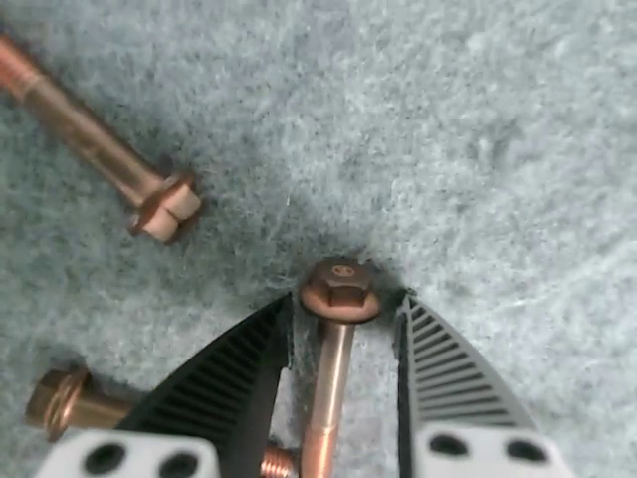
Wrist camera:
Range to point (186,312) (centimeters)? 11.4 cm or so.
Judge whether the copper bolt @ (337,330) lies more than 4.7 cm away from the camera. Yes
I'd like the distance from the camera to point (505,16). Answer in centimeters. Point (505,16) sits about 8.8 cm away.
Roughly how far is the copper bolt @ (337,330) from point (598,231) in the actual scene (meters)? Roughly 0.064 m in a straight line.
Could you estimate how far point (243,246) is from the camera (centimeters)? Close to 10.8 cm.
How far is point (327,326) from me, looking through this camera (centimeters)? It's 10.9 cm away.
